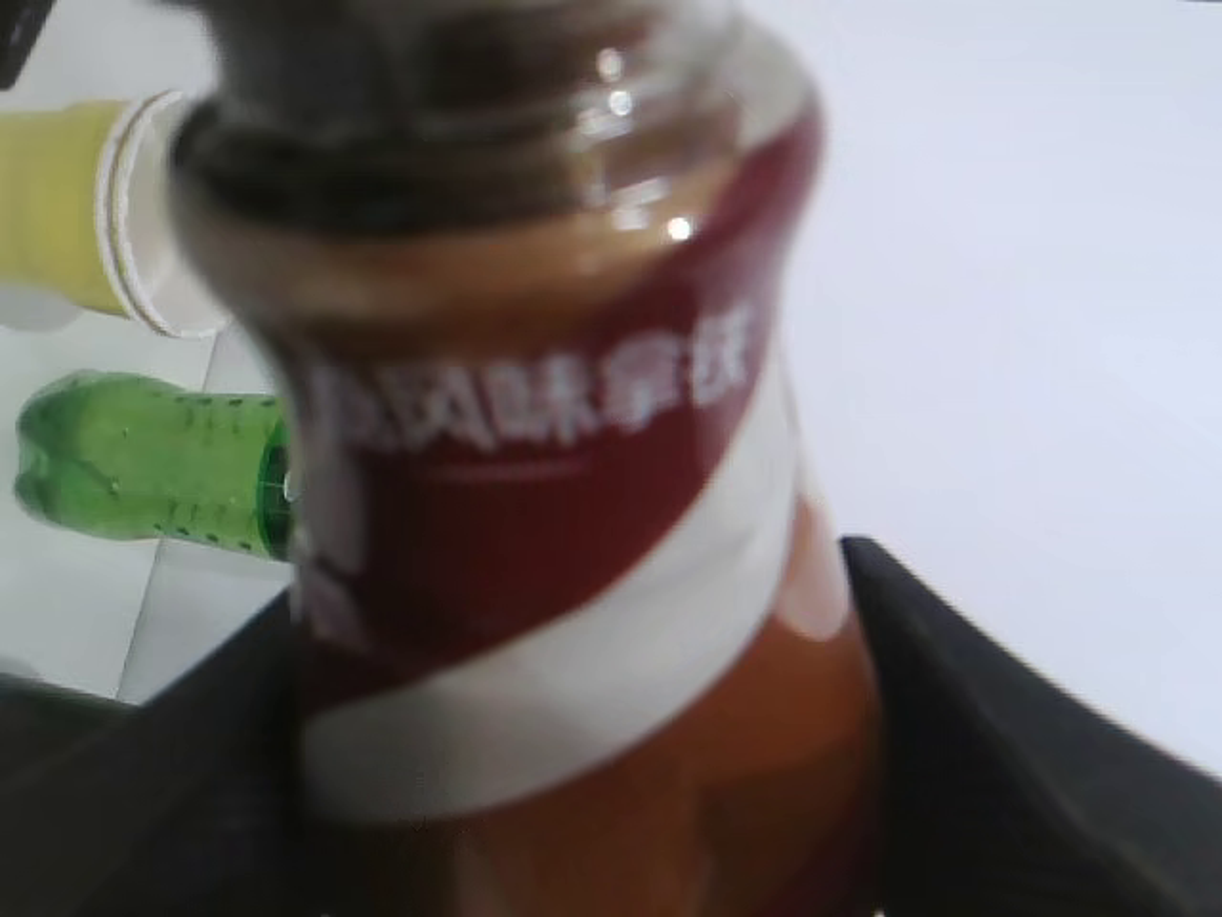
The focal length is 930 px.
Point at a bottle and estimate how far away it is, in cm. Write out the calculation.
Location: (128, 457)
Opposite edges: (147, 537), (166, 383)
Apparent size = sqrt((166 - 147)^2 + (537 - 383)^2) = 155 px
Physical size ≈ 5.8 cm
Depth = focal length * physical size / apparent size = 930 * 5.8 / 155 = 34.8 cm
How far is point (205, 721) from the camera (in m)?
0.081
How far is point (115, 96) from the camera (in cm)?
35.5
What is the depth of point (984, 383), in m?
0.502
